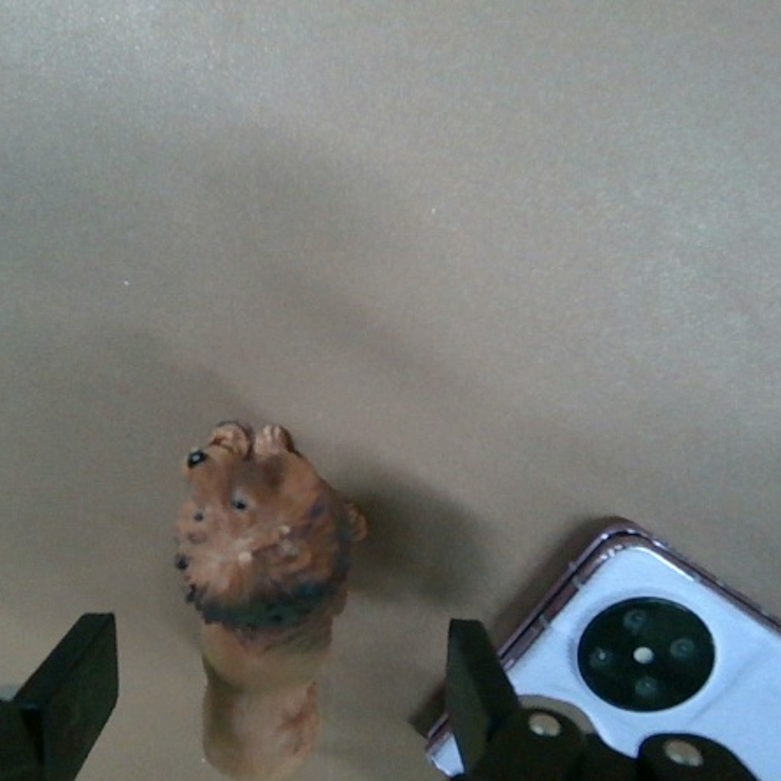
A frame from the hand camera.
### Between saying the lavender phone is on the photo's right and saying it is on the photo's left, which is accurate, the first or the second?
the first

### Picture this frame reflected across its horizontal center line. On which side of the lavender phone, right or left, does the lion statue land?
left

